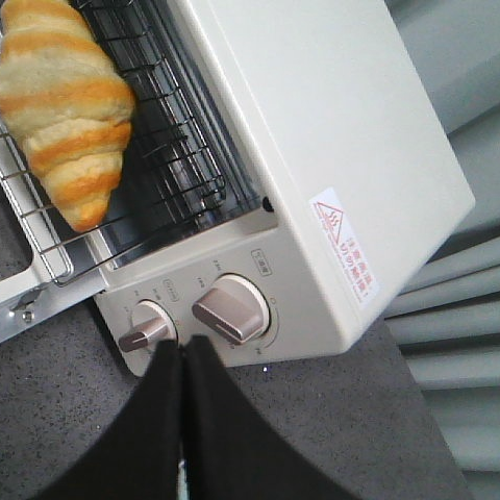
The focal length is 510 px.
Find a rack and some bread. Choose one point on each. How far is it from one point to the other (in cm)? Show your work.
Rack: pixel (185, 184), depth: about 41.8 cm
Bread: pixel (65, 104), depth: about 26.9 cm
Difference in the image plane: about 6.8 cm
Depth difference = 41.8 - 26.9 = 14.9 cm
Total distance = sqrt(difference in the image plane^2 + depth difference^2) = sqrt(6.8^2 + 14.9^2) = 16.4 cm
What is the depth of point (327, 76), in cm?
29.3
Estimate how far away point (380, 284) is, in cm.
26.2
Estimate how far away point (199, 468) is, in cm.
7.1
